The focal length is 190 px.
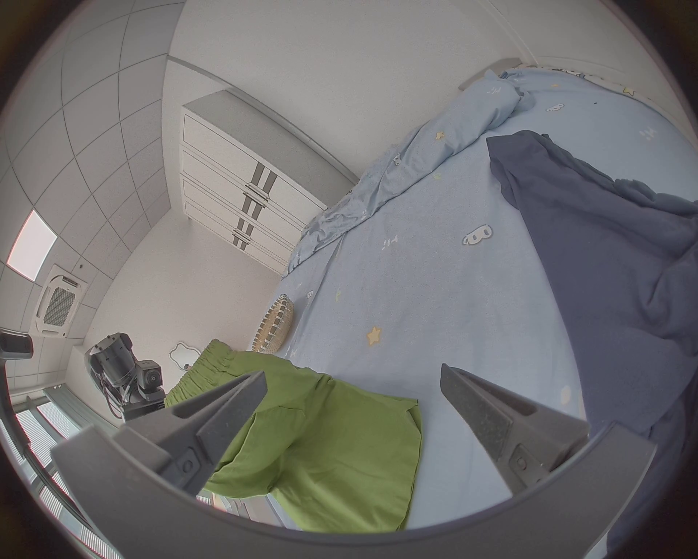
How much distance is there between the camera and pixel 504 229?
22.1 cm

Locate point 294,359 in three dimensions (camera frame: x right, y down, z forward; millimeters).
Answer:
(-160, 233, 524)

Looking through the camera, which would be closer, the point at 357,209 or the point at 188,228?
the point at 357,209

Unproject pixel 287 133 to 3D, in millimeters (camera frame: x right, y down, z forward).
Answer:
(-537, -1301, 1363)

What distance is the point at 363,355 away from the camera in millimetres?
324

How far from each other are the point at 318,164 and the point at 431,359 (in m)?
1.73

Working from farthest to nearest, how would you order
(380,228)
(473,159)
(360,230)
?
(360,230)
(380,228)
(473,159)

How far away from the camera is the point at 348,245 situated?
0.69 m

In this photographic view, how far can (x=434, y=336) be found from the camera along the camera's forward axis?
23.6cm

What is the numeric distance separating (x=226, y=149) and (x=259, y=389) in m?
1.75

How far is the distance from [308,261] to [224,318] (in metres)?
2.90

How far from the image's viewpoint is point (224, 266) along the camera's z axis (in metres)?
3.08

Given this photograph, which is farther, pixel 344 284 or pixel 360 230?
pixel 360 230

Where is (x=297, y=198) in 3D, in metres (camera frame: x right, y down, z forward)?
(-0.414, -0.660, 1.422)

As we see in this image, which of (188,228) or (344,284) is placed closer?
(344,284)

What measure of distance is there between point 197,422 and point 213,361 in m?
0.16

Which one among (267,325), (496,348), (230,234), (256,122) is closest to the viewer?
(496,348)

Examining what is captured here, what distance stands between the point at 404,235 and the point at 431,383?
0.32 meters

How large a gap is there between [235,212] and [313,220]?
993 millimetres

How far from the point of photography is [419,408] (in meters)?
0.19

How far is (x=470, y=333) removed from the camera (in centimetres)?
19.7

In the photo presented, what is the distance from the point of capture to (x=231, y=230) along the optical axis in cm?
205.1

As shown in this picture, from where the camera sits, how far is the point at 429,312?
0.26 m
